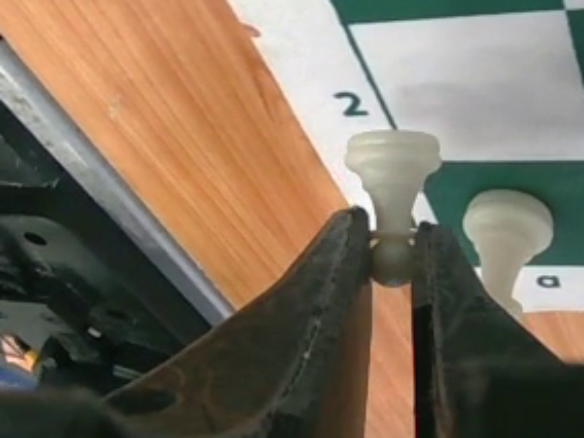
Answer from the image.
Verify: the surface at x=325, y=395 has smaller depth from the camera than the surface at x=136, y=175.
A) Yes
B) No
Answer:
A) Yes
Could you estimate how far the surface at x=402, y=369 is from the camera?
A) 26.7 centimeters
B) 38.8 centimeters
Answer:
A) 26.7 centimeters
Estimate how far the surface at x=402, y=369 lies from the surface at x=136, y=175 in the physical scene.
A) 29.5 centimeters
B) 10.3 centimeters
C) 50.0 centimeters
D) 17.5 centimeters
Answer:
B) 10.3 centimeters
How far is it from the surface at x=110, y=33 over to the surface at x=325, y=395?
A) 10.2 centimeters
B) 5.8 centimeters
Answer:
A) 10.2 centimeters
distance from camera to the surface at x=309, y=412?
A) 12.8 centimeters
B) 7.7 centimeters
C) 21.2 centimeters
Answer:
B) 7.7 centimeters
